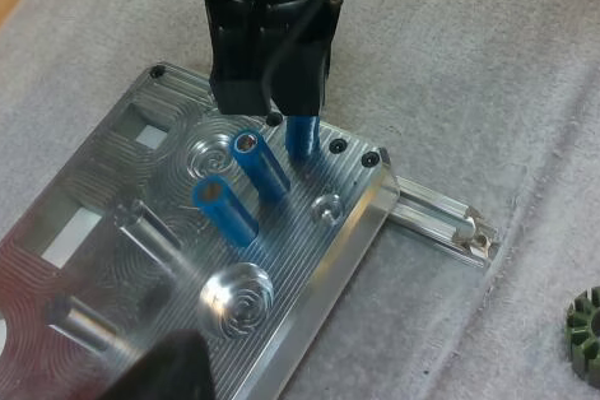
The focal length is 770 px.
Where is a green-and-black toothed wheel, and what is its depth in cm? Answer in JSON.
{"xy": [585, 347], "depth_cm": 37.0}
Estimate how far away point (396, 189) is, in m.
0.45
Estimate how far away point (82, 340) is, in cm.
38.7
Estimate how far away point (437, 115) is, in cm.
50.5
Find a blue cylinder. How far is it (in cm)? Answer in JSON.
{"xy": [214, 198], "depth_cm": 38.0}
